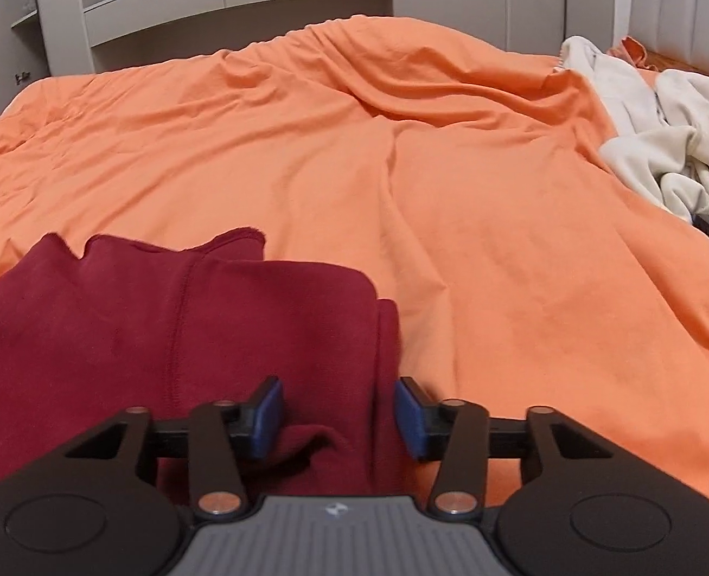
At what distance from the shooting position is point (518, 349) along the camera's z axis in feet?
0.742

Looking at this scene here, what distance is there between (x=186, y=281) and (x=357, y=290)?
95 millimetres

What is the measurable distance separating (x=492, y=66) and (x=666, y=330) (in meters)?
0.528

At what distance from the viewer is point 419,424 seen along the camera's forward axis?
0.316 feet

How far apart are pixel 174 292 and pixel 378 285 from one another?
0.452 feet

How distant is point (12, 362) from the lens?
0.474 ft

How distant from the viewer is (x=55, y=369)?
0.149m

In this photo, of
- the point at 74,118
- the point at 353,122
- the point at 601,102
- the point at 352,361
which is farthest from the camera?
the point at 74,118

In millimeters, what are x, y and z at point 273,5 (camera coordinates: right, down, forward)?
(-334, -1213, 1392)

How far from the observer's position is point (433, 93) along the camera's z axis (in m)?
0.596

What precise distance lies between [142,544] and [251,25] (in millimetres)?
1913

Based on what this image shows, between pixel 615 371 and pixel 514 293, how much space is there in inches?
3.34

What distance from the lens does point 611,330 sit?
21.6cm

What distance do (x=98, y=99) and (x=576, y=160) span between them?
1113mm

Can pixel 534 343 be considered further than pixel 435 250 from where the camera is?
No

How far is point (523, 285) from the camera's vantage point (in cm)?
25.0

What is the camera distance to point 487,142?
1.494 feet

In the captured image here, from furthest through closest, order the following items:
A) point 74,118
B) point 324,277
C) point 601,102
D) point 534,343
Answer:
point 74,118 → point 601,102 → point 534,343 → point 324,277

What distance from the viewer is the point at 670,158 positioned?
353 millimetres

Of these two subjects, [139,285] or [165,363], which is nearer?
[165,363]

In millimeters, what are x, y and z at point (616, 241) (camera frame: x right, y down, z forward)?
(192, -34, 248)

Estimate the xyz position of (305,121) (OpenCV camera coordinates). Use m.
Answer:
(-0.073, -0.253, 0.573)

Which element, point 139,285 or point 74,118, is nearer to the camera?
point 139,285
